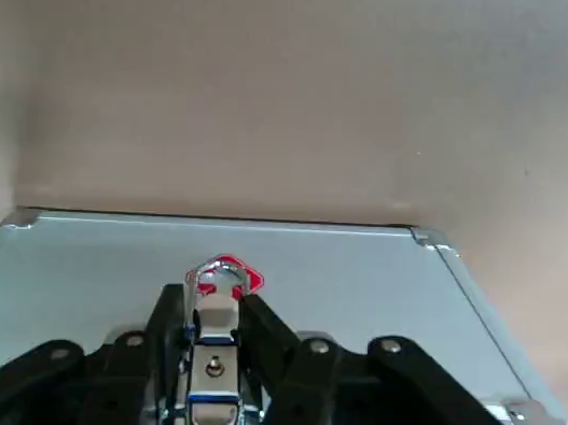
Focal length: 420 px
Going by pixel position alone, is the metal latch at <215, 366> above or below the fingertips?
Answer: Below.
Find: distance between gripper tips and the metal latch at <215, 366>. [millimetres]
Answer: ~23 mm.
